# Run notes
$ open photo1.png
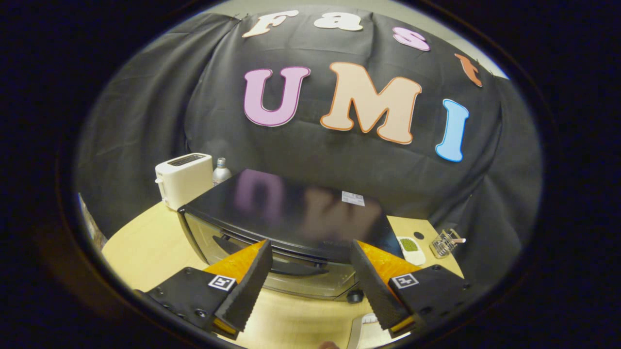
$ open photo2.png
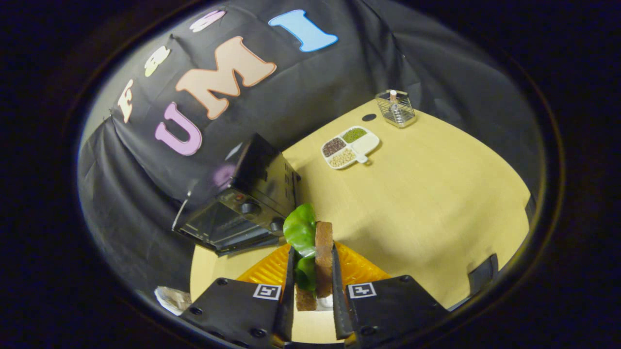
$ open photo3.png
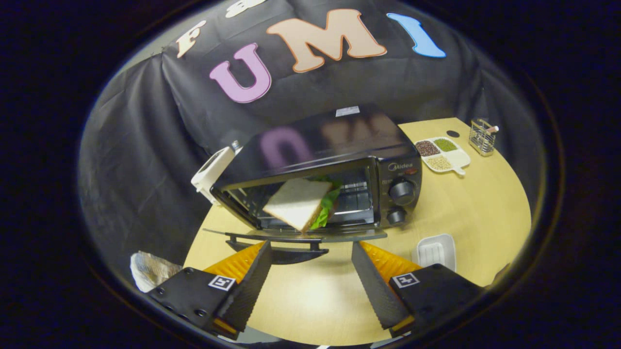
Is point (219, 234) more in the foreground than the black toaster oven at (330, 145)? no
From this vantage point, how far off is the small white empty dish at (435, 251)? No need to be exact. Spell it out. nineteen centimetres
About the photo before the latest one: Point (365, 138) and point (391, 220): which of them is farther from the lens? point (365, 138)
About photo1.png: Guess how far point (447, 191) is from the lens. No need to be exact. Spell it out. fifty-seven centimetres
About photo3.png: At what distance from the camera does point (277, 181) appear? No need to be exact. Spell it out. twenty-one centimetres
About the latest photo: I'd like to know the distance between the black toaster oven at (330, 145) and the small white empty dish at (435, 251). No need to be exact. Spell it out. twenty-eight centimetres
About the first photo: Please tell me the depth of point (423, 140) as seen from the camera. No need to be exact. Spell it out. fifty-one centimetres
